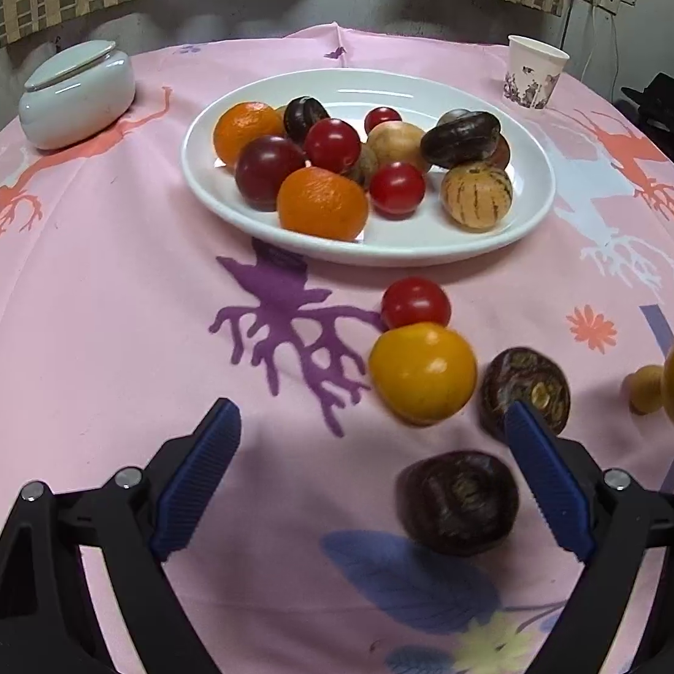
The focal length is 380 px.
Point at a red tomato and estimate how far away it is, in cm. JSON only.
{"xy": [410, 300], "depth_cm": 15.9}
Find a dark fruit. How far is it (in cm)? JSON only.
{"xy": [458, 500], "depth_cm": 11.4}
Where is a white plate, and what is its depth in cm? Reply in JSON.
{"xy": [410, 95], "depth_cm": 31.1}
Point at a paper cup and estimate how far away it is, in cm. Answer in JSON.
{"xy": [536, 65], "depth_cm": 31.6}
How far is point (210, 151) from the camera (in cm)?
22.3
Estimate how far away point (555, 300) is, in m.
0.199
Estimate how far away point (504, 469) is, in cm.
12.2
